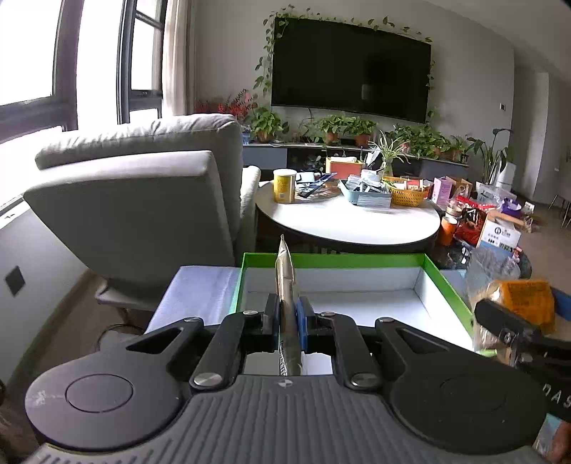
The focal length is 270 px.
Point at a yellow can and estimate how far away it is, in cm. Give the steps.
Location: (284, 186)
Endpoints: (282, 203), (285, 169)
Apparent size = √((285 − 282)² + (203 − 169)²) = 34 px
Actual size ≈ 13.0 cm
Depth = focal length × actual size / apparent size = 270 × 13.0 / 34 = 103.2 cm
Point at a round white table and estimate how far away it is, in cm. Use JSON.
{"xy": [350, 221], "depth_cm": 87.0}
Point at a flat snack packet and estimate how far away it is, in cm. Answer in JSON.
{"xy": [284, 275], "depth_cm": 15.8}
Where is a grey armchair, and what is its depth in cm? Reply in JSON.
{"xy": [143, 200], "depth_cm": 49.5}
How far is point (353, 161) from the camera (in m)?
1.289
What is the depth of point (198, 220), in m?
0.559
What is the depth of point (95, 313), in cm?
94.5
